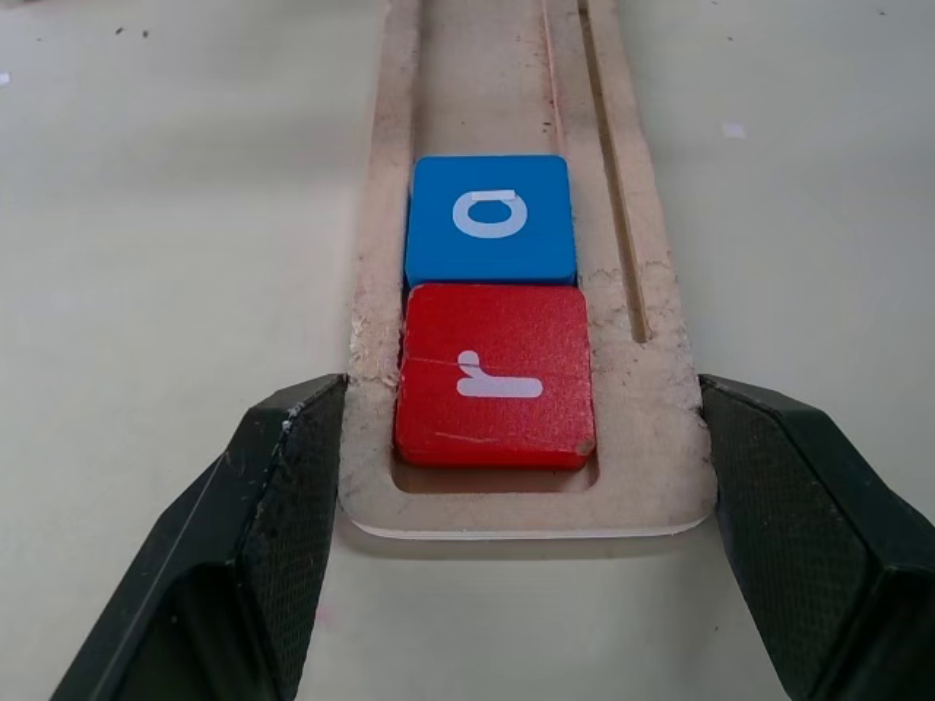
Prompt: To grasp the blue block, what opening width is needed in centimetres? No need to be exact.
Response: 3 cm.

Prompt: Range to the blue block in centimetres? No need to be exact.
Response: 11 cm.

